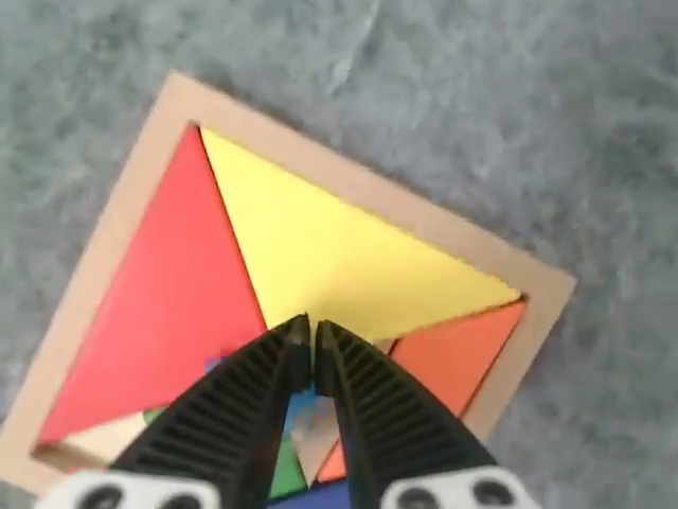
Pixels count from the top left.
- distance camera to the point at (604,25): 13.2 centimeters.
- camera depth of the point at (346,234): 12.7 centimeters.
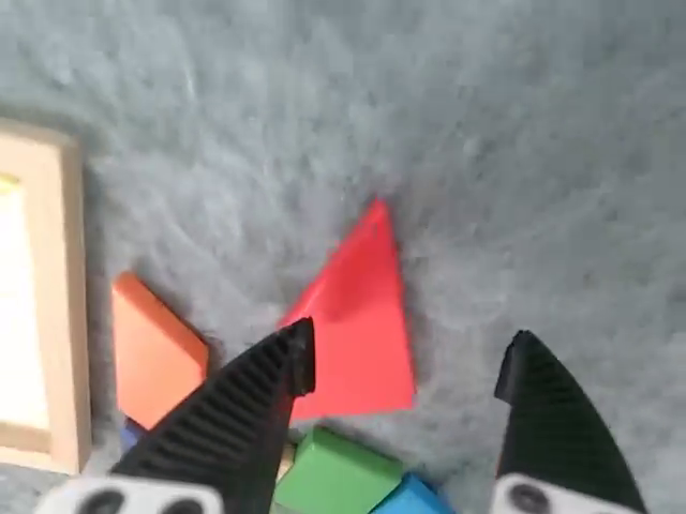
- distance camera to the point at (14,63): 11.2 centimeters.
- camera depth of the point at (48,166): 11.5 centimeters.
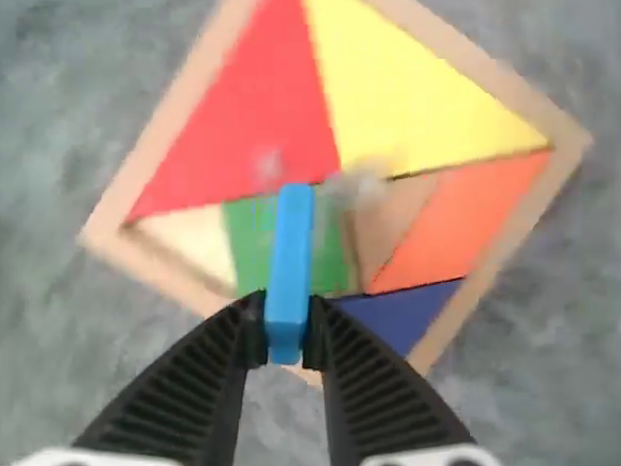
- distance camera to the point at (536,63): 15.7 centimeters.
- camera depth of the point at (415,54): 14.7 centimeters.
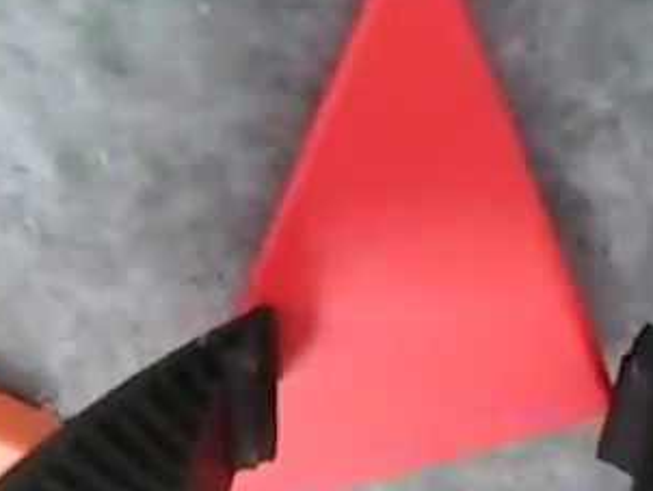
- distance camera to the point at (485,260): 12.2 centimeters.
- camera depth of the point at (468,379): 13.2 centimeters.
